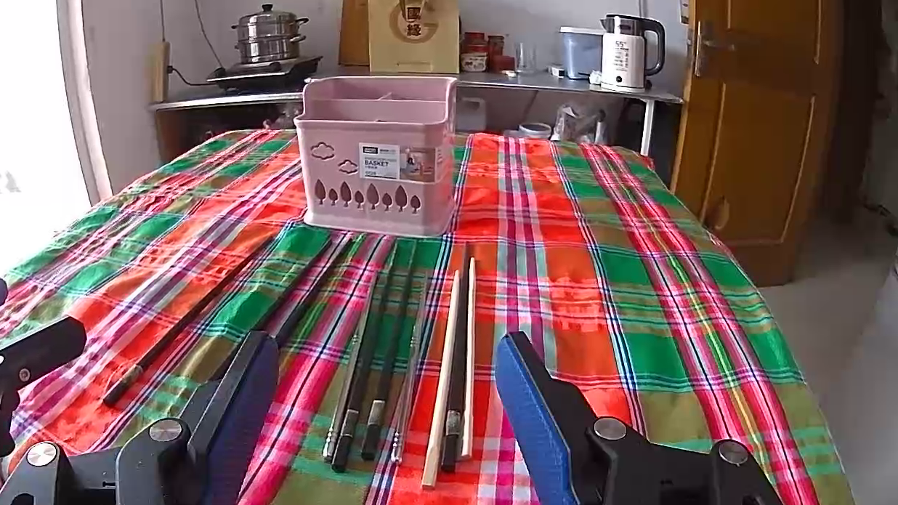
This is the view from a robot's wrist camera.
Input: Is the pink utensil basket seen at x=376, y=136 too wide to fit in a gripper that opens to 6.6 cm?
Output: yes
Input: When the pink utensil basket seen at x=376, y=136 is moved to the white kettle, does it go right or left in the photo?
Output: right
Input: Depth from the camera, the white kettle as reference: is the pink utensil basket seen at x=376, y=136 farther or closer?
Output: closer
